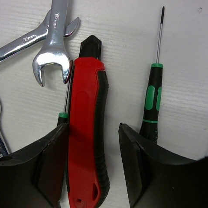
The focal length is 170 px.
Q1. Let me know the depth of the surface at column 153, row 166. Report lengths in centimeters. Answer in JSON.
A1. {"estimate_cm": 6.2}

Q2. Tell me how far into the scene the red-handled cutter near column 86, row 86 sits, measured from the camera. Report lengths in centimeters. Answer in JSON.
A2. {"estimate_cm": 14.2}

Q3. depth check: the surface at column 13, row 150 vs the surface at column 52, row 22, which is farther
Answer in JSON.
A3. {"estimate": "surface at column 13, row 150"}

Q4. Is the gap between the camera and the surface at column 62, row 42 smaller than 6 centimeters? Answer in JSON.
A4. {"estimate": false}

